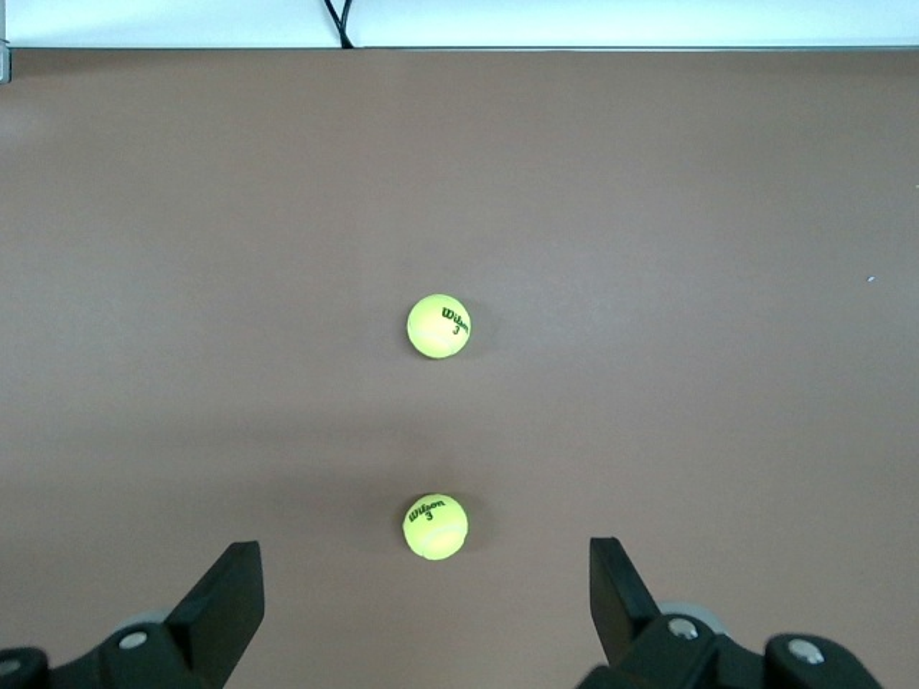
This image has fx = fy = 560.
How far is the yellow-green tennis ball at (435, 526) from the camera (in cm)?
56.0
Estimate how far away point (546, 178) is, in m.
0.64
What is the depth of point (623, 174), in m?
0.64
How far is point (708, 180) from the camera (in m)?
0.64
